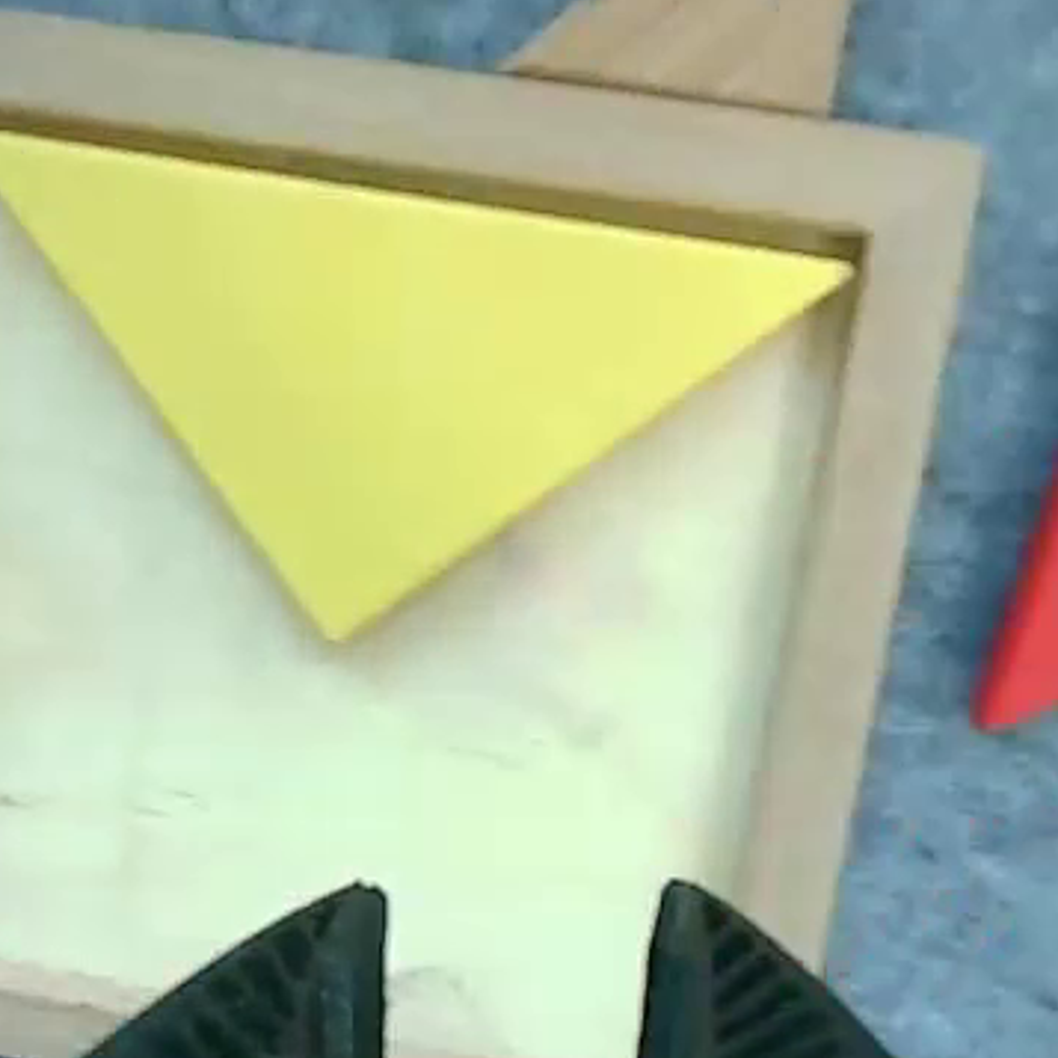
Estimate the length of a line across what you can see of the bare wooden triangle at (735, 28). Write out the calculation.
True size ≈ 2.7 cm
Edge pixels: (568, 10), (842, 40)
Size in pixels = √((842 − 568)² + (40 − 10)²) = 276 px
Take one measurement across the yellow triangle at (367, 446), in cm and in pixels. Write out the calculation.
True size ≈ 4.8 cm
Edge pixels: (338, 639), (407, 194)
Size in pixels = √((407 − 338)² + (639 − 194)²) = 450 px
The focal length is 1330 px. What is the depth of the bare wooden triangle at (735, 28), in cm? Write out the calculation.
Distance = focal length × true size / size in pixels = 1330 × 2.7 / 276 = 13.0 cm
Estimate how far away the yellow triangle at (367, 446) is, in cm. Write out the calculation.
Distance = focal length × true size / size in pixels = 1330 × 4.8 / 450 = 14.2 cm
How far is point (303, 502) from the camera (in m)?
0.147
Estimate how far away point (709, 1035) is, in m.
0.103
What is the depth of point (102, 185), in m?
0.144
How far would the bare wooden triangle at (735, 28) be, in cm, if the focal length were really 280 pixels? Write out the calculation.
Distance = focal length × true size / size in pixels = 280 × 2.7 / 276 = 2.7 cm
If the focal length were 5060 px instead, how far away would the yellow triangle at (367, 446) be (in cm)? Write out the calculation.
Distance = focal length × true size / size in pixels = 5060 × 4.8 / 450 = 54.0 cm
